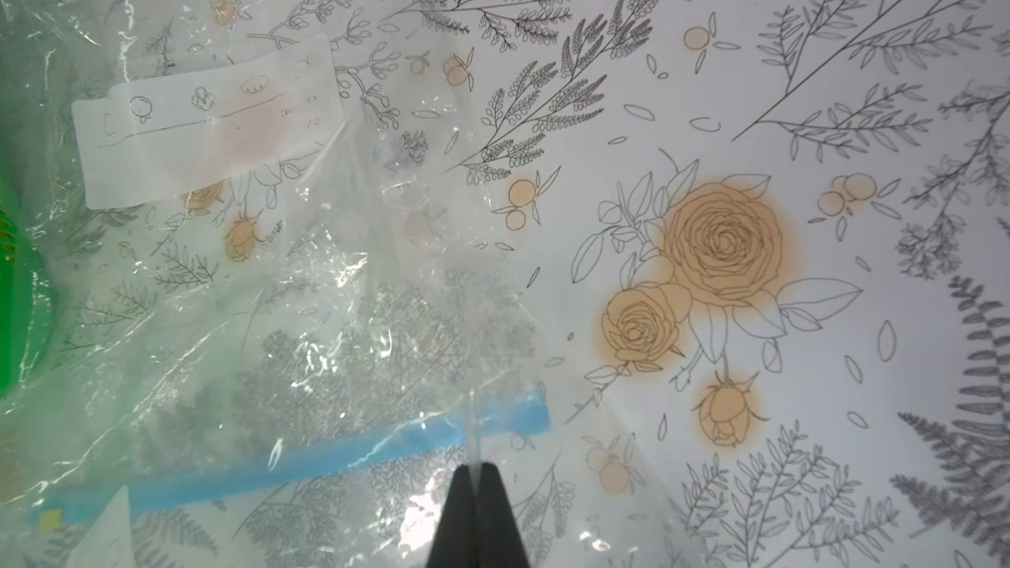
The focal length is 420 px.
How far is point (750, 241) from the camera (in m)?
0.15
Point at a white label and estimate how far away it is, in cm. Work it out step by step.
Position in the image: (174, 132)
Edges: (195, 72), (221, 178)
Apparent span = sqrt((221 - 195)^2 + (178 - 72)^2) = 109 px
Real span: about 5.7 cm
Depth = focal length * real span / apparent span = 420 * 5.7 / 109 = 22.0 cm
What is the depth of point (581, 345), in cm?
16.3
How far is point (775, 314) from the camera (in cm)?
14.9
